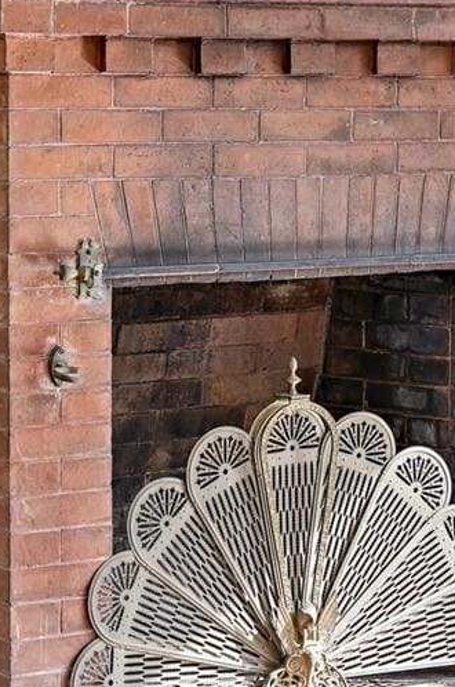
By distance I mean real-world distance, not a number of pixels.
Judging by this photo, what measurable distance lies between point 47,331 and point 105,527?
0.53 meters

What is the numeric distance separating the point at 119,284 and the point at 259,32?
70cm

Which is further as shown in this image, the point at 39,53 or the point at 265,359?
the point at 265,359

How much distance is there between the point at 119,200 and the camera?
23.1ft

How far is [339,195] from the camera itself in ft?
24.6

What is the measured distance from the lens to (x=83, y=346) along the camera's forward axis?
7024 millimetres

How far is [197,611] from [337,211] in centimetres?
108

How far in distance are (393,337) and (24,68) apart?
186cm

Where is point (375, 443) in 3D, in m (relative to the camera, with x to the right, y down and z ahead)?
(0.39, 0.26, 7.69)

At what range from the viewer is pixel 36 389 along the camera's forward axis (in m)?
6.96

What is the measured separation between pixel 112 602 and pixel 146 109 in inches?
47.1

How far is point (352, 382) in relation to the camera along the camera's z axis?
27.7ft

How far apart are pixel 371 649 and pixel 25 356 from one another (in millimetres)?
1434

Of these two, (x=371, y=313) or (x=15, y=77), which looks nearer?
(x=15, y=77)

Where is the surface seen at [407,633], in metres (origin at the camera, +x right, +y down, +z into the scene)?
(0.48, 0.77, 7.83)

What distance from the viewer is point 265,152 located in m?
7.32

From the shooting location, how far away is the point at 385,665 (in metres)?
7.77

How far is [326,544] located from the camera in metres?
7.58

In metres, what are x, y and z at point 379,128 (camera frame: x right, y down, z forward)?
(0.39, -0.55, 7.55)

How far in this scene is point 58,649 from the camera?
7.07 metres
